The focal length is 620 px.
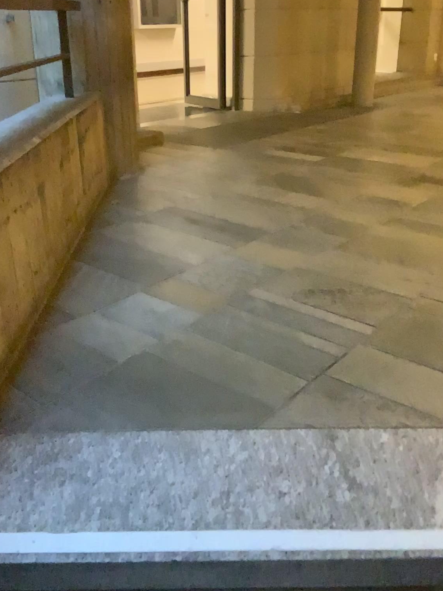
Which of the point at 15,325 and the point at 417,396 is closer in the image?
the point at 417,396

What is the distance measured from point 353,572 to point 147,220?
6.41ft

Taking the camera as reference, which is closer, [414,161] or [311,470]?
[311,470]

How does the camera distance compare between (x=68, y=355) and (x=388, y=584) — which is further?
(x=68, y=355)

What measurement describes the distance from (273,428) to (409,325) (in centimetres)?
68

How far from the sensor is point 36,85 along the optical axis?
3492 mm

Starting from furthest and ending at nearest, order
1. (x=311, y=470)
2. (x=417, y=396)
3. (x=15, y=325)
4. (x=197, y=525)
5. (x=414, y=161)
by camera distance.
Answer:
(x=414, y=161) > (x=15, y=325) > (x=417, y=396) > (x=311, y=470) > (x=197, y=525)

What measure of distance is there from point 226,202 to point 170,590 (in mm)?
2145

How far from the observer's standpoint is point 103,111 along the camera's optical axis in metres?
3.19

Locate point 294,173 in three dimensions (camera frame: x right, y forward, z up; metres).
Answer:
(0.43, 3.69, 0.73)

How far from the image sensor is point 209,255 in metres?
2.42

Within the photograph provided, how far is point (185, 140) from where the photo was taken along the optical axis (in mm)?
4515

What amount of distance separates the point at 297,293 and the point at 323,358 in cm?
42

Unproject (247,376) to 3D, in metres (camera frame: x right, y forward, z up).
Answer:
(0.07, 1.65, -0.21)

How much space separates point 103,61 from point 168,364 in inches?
84.4

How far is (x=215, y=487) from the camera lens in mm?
1264

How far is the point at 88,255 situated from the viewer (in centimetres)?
243

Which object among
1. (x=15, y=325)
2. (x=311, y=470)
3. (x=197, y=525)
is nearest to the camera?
(x=197, y=525)

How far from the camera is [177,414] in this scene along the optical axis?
1.50m

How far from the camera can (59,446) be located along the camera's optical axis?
1.39m

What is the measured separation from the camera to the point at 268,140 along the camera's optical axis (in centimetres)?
468

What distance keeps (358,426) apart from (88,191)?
1818 millimetres

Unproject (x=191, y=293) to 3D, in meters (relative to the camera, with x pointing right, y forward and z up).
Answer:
(-0.10, 2.11, 0.01)
